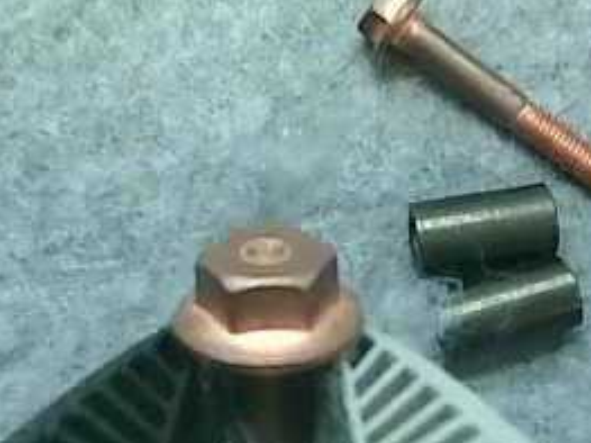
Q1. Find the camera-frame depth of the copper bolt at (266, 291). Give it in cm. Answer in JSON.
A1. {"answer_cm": 10.8}

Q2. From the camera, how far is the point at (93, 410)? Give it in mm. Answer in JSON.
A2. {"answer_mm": 103}

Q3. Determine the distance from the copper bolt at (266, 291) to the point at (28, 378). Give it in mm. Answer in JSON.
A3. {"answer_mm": 169}

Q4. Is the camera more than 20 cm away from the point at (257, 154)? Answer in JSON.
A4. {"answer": true}

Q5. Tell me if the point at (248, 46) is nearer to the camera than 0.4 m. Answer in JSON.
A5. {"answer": true}

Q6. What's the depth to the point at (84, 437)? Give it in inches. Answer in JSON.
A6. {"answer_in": 3.9}

